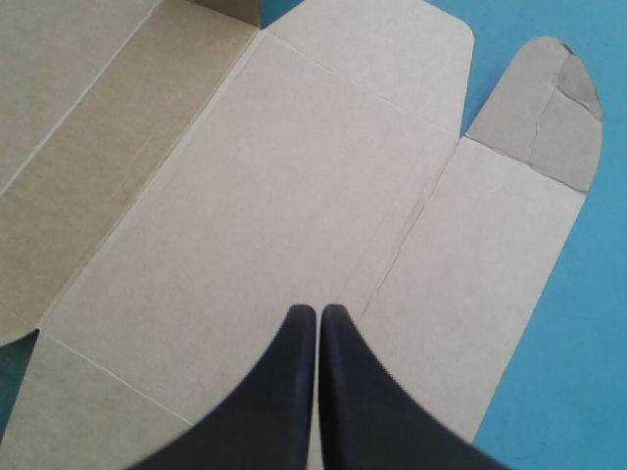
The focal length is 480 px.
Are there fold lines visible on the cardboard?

Yes, there are.

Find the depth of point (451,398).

31.5 cm

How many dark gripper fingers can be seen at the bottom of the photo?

Two fingers.

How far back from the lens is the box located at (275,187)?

35.9 cm

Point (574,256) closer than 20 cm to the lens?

no

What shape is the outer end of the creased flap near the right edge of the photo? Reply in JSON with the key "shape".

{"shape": "rounded"}

